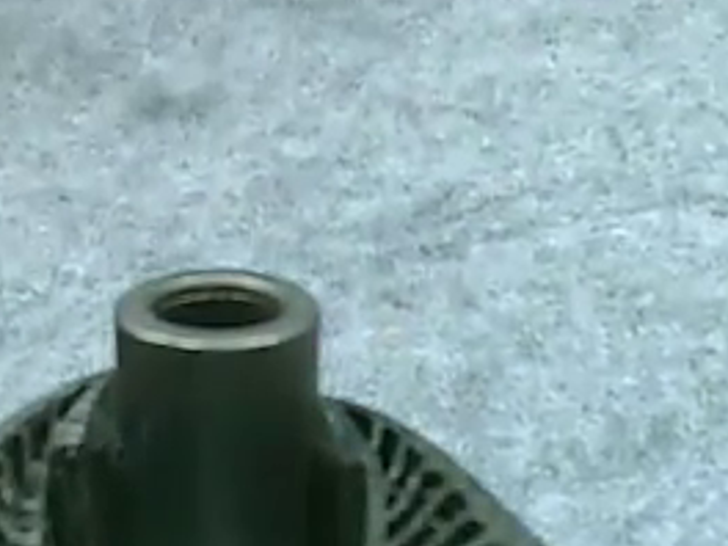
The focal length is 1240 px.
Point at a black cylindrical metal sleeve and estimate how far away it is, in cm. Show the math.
Location: (221, 426)
Endpoints: (128, 488), (309, 479)
Span in pixels = √((309 - 128)² + (488 - 479)²) = 181 px
Real span ≈ 1.7 cm
Distance from the camera = focal length · real span / span in pixels = 1240 · 1.7 / 181 = 11.6 cm
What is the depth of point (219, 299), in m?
0.122
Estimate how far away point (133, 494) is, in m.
0.113
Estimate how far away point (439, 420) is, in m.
0.195
